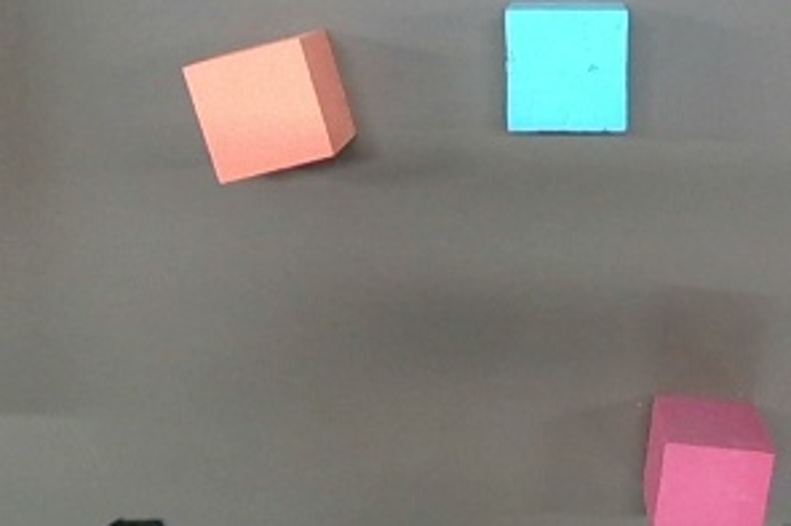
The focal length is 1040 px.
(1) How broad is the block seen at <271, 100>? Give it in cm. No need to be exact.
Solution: ~7 cm
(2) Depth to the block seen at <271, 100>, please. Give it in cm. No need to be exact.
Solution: ~50 cm
